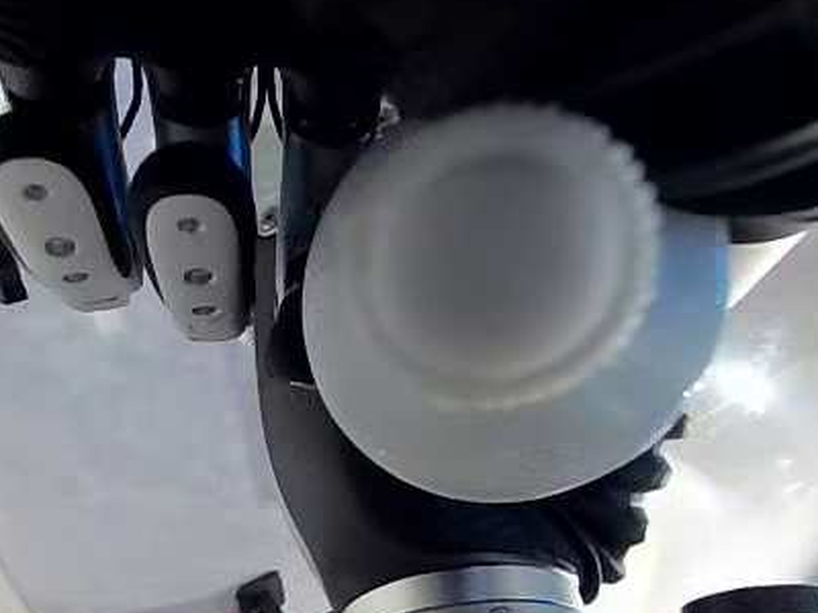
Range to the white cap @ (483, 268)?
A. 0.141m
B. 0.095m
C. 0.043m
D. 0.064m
B
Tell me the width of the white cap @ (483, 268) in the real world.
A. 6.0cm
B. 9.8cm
A
